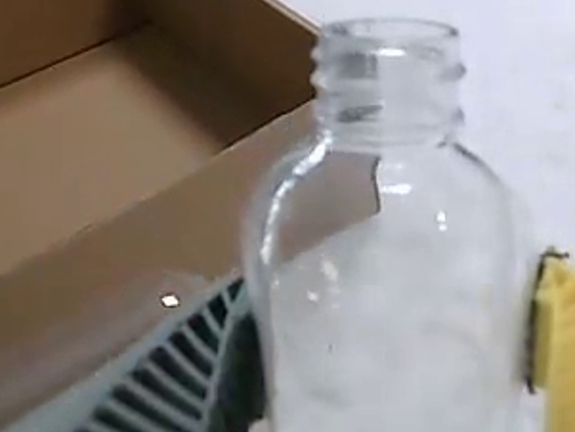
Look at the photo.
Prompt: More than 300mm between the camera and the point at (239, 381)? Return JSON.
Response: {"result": false}

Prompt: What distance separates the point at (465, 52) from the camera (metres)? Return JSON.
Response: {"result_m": 0.387}

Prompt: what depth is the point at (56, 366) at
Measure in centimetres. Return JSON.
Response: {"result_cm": 26.8}

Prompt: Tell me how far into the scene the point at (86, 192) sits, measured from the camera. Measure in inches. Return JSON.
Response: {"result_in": 13.9}

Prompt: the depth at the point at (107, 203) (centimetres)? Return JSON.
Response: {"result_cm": 34.7}

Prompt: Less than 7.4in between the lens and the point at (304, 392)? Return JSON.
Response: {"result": true}

